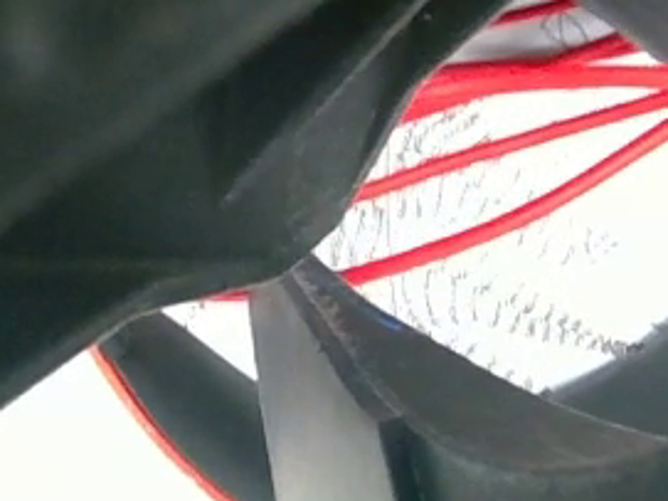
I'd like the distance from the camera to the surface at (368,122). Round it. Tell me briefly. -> Close to 0.09 m.
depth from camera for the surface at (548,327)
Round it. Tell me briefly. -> Depth: 0.23 m.
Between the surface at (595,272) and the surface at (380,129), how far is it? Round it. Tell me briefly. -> It comes to 0.15 m.
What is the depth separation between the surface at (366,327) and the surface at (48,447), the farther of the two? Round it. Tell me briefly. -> The surface at (48,447) is farther by 0.14 m.
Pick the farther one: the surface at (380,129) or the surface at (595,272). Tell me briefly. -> I'd go with the surface at (595,272).
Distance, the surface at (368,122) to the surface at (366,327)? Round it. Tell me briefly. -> Around 0.03 m.
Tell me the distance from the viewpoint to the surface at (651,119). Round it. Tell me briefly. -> Estimated at 0.22 m.
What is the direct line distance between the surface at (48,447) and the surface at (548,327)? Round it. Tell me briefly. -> That's roughly 0.12 m.
